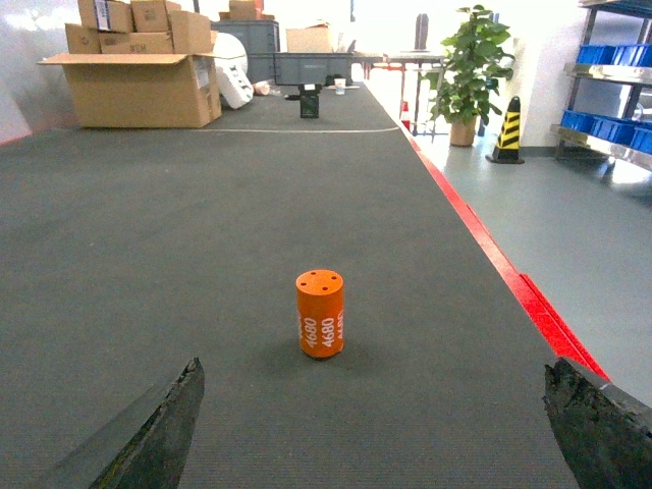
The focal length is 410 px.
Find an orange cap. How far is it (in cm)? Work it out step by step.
Location: (320, 287)
Edge pixels: (319, 269), (319, 358)
Apparent size = 358 - 269 = 89 px
Physical size: about 8.7 cm
Depth = focal length * physical size / apparent size = 410 * 8.7 / 89 = 40.1 cm
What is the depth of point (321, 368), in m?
0.392
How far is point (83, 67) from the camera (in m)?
1.390
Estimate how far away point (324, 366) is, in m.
0.394
